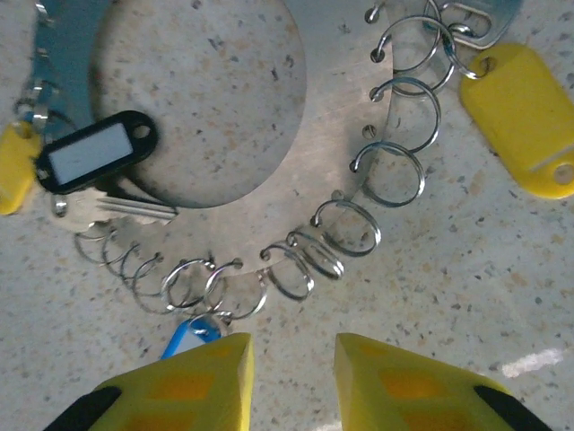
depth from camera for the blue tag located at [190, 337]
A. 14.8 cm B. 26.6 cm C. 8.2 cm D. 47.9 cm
A.
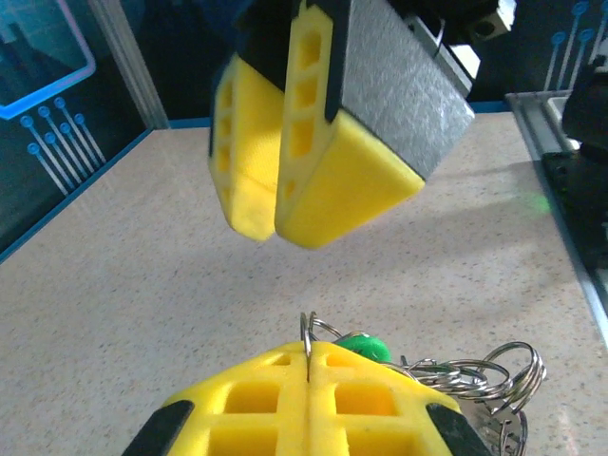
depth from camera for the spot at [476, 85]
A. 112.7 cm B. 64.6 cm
B.
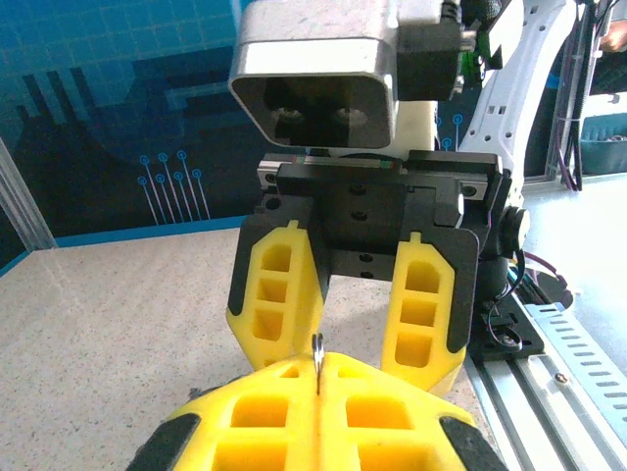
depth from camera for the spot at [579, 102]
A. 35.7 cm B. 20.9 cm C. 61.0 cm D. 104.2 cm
C.
